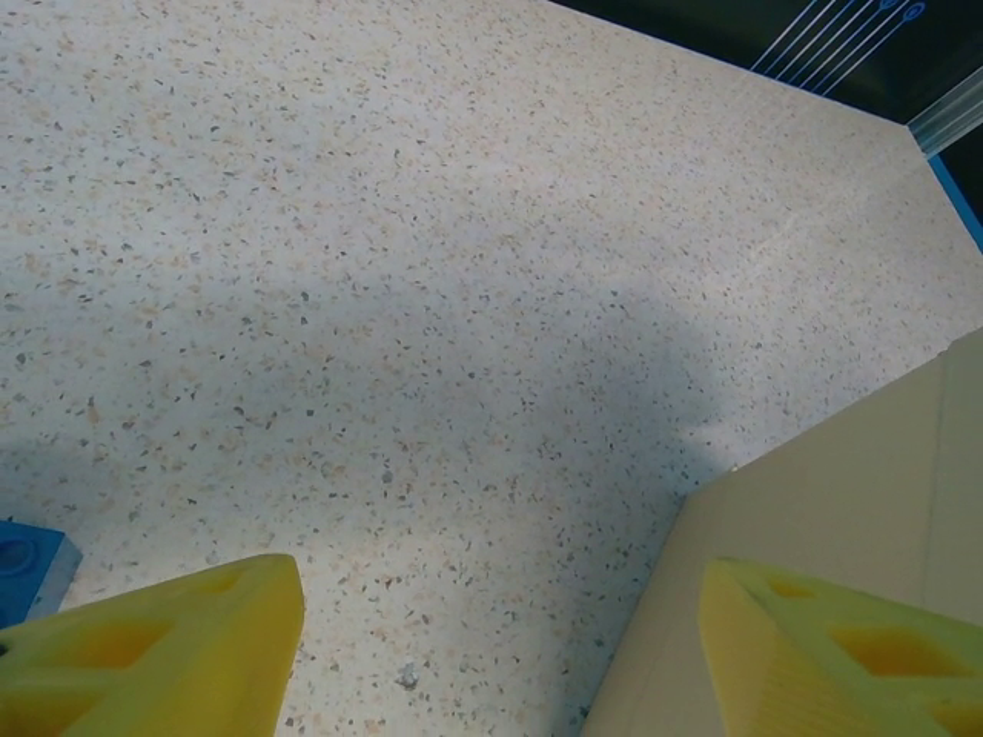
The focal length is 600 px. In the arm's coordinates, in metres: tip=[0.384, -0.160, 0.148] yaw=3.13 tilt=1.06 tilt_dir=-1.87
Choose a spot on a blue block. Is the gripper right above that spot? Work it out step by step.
Blue block: pixel (39, 559)
Where the gripper would land: (319, 647)
Error right in the picture: about -0.079 m
Error up in the picture: about 0.014 m
Picture right, in the arm's axes = (cos(yaw), sin(yaw)) = (cos(3.13), sin(3.13)) = (-1.000, 0.012)
Picture up, in the arm's axes = (-sin(yaw), cos(yaw)) = (-0.012, -1.000)
Move = error right * picture right + error up * picture up = -0.079 * (-1.000, 0.012) + 0.014 * (-0.012, -1.000) = (0.079, -0.015) m
New position = tip + move = (0.384, -0.160) + (0.079, -0.015) = (0.463, -0.175) m
Length of the move = sqrt(0.079^2 + (-0.015)^2) = 0.080 m
Lined up (within 0.02 m)? 0.080 >= 0.02, so no
